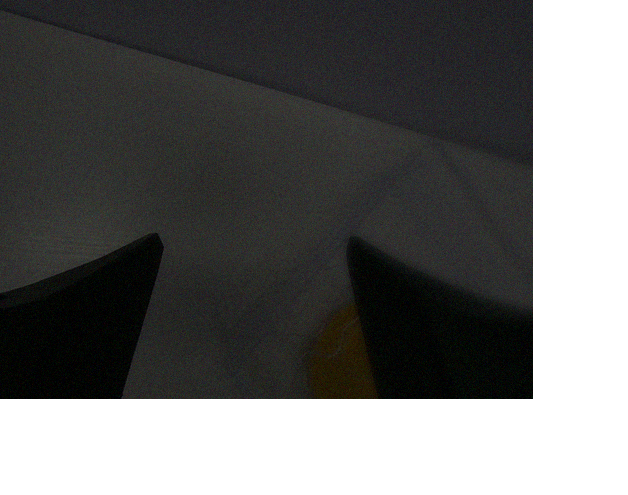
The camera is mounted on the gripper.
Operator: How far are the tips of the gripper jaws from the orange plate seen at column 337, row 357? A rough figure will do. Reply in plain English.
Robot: Looks like 0.29 m.
